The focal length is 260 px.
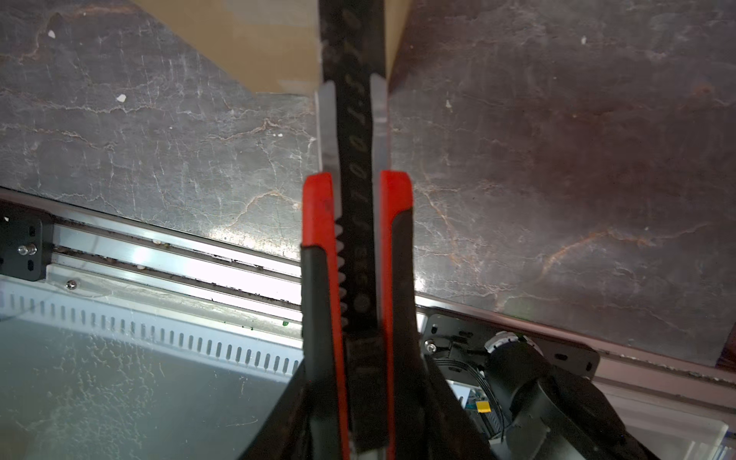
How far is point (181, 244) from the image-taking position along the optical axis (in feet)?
0.915

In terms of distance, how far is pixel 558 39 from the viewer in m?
0.249

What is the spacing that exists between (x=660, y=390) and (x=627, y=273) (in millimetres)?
145

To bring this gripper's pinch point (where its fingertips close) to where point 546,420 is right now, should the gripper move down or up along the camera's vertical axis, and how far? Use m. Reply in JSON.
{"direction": "down", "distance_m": 0.064}

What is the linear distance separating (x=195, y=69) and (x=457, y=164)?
274 millimetres

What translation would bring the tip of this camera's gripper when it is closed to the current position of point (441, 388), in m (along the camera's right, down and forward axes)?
(0.020, -0.012, -0.030)

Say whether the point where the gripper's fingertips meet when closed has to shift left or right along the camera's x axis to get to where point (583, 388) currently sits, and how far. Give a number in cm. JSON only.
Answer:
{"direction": "right", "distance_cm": 16.0}

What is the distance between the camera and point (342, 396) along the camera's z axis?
0.215 ft

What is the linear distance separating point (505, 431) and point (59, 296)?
0.450 metres

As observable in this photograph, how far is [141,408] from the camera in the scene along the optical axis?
30.3 cm

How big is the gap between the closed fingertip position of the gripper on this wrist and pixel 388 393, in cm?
2.8

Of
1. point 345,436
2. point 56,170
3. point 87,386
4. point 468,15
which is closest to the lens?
point 345,436

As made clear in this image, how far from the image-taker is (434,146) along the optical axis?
0.264 m

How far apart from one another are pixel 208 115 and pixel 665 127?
0.459 meters

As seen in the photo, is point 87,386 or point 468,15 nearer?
point 468,15

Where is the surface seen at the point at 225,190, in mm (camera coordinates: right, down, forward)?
(-144, -32, 270)

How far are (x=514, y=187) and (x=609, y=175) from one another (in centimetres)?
9.9

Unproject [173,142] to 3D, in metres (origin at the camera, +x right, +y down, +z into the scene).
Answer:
(-0.192, -0.077, 0.263)

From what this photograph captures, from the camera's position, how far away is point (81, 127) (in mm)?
260

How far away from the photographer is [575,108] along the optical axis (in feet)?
0.847

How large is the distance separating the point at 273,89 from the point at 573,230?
0.335 meters

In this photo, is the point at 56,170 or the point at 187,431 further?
the point at 187,431

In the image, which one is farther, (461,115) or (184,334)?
(184,334)

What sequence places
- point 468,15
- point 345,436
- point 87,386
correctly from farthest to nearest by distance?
point 87,386 > point 468,15 > point 345,436

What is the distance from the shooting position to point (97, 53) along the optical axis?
250mm

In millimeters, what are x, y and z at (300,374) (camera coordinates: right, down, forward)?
(-16, 36, 66)

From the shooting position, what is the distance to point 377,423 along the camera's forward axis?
0.219ft
